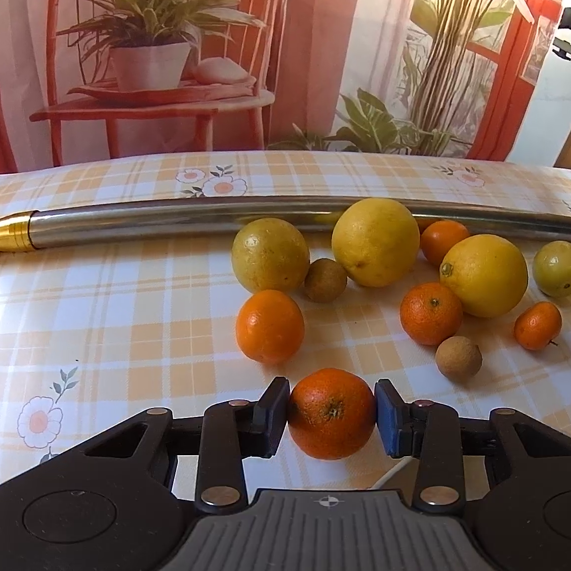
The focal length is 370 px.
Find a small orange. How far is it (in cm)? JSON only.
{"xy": [268, 326], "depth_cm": 18.1}
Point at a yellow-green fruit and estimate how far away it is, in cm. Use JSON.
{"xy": [376, 236], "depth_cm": 21.4}
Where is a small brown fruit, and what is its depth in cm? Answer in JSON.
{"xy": [459, 360], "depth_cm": 19.4}
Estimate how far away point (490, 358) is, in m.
0.226
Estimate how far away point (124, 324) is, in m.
0.197
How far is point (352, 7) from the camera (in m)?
0.458
